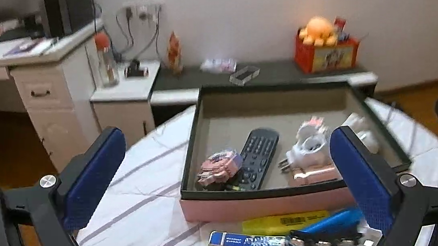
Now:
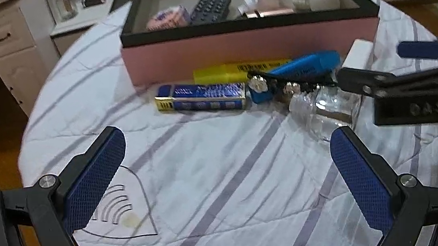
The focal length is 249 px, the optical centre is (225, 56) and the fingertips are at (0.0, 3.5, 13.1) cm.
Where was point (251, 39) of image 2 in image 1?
[295, 200]
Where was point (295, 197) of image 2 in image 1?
out of view
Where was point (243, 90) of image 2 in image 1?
[283, 243]
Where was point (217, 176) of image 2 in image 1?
out of view
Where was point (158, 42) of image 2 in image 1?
[213, 200]
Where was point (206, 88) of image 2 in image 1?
[252, 239]
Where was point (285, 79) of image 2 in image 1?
[318, 238]
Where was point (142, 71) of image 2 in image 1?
[196, 214]
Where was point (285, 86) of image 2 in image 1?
[317, 243]
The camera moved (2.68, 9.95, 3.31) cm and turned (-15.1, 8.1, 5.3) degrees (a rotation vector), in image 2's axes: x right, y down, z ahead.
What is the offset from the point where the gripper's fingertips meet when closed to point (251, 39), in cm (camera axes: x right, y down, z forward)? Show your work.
Match in image 1: (295, 200)
Lens distortion: too large to triangulate
Depth by eye: about 23.3 cm
Right of the camera = (x - centre x) * depth / focal length = (251 - 225) * 23.3 / 249 = 2.4 cm
Down from the camera = (y - centre y) * depth / focal length = (39 - 56) * 23.3 / 249 = -1.6 cm
From the fingertips = (right, down, depth) - fingertips = (2.4, -1.6, 23.3) - (0.0, 3.5, 13.1) = (2.4, -5.1, 10.2) cm
Between the fingers? no
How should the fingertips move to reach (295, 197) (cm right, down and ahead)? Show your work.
Match in image 1: out of view, so can't triangulate
Depth by eye: about 14.0 cm
Right of the camera: about 4.6 cm
Down from the camera: about 9.3 cm
From the fingertips = (right, down, depth) - fingertips = (4.6, 9.3, 14.0) - (0.0, 3.5, 13.1) = (4.6, 5.8, 0.9) cm
Between the fingers? no
